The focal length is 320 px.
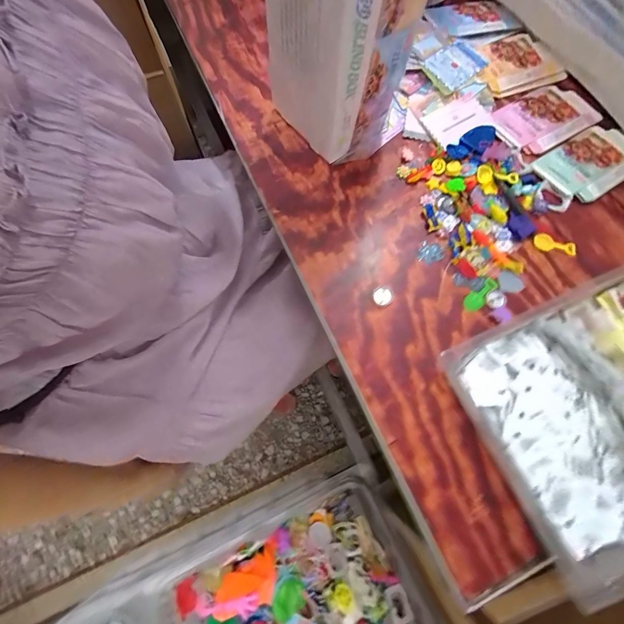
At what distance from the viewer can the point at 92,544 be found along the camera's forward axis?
2.627 feet

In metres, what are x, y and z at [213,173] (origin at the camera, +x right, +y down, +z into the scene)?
(-0.150, -0.211, 0.484)

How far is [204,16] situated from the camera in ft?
1.68

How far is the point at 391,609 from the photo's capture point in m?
0.47

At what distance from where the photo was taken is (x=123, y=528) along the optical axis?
82.1 cm

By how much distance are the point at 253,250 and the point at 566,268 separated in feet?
1.29

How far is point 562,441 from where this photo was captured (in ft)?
0.91

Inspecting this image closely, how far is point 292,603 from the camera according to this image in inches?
18.31

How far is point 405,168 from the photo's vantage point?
1.368 ft

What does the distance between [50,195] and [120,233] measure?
3.7cm

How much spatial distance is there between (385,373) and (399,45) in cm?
33.1

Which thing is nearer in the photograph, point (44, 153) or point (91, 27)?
point (44, 153)

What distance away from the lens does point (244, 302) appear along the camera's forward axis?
41.2cm

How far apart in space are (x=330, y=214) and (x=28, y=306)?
316 mm

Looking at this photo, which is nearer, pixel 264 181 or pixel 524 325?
pixel 524 325

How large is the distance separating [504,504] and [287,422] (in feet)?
2.20

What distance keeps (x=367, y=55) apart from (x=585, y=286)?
0.35m

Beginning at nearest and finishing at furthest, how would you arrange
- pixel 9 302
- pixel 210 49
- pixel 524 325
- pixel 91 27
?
pixel 9 302, pixel 91 27, pixel 524 325, pixel 210 49

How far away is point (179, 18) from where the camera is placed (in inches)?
20.28

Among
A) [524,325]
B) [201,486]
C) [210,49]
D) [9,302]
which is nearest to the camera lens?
[9,302]

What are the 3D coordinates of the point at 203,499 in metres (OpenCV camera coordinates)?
(-0.287, 0.495, 0.841)

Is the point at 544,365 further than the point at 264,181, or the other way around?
the point at 264,181

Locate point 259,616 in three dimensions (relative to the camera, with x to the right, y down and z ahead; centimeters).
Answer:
(-7.5, 43.9, 45.8)
